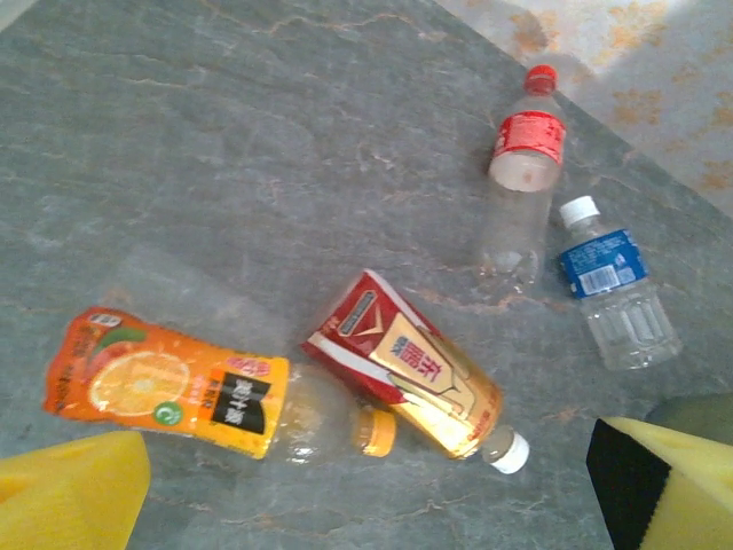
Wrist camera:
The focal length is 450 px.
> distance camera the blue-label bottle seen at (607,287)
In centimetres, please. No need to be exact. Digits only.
39
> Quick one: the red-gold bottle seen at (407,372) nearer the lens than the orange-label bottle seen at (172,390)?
No.
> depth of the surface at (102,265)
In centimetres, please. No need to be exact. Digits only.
31
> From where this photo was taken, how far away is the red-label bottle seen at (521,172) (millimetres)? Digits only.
397
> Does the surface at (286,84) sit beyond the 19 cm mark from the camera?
Yes.
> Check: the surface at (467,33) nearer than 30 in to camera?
Yes.
